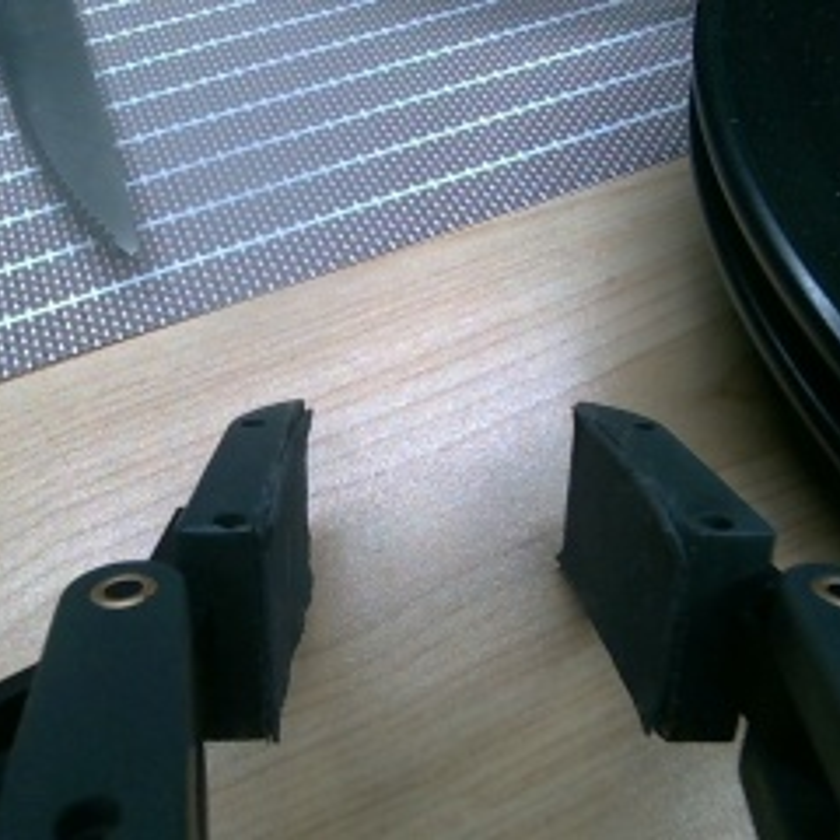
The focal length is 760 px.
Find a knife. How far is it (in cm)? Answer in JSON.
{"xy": [50, 96], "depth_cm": 15.8}
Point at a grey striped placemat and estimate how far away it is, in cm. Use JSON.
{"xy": [344, 127], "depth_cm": 15.8}
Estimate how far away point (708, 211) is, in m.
0.107
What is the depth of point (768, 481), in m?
0.116
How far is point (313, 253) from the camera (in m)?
0.141
